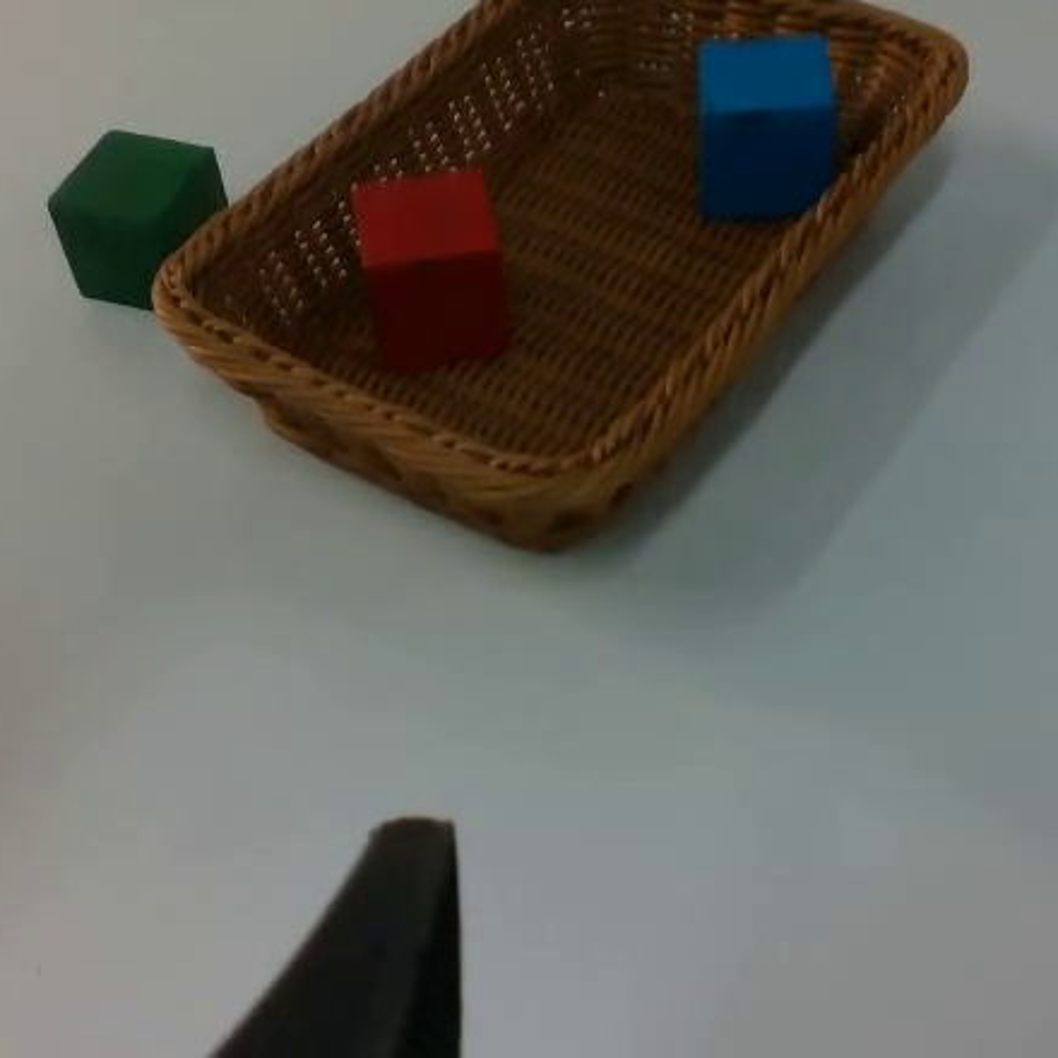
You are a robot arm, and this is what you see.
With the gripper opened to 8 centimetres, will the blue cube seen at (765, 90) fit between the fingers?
Yes.

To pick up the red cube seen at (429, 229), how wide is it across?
The red cube seen at (429, 229) has a width of 4.7 centimetres.

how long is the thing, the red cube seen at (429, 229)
The estimate for the length of the red cube seen at (429, 229) is 6.9 centimetres.

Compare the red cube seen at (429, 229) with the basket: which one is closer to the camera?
When the red cube seen at (429, 229) and the basket are compared by distance to the camera, the closer is the red cube.

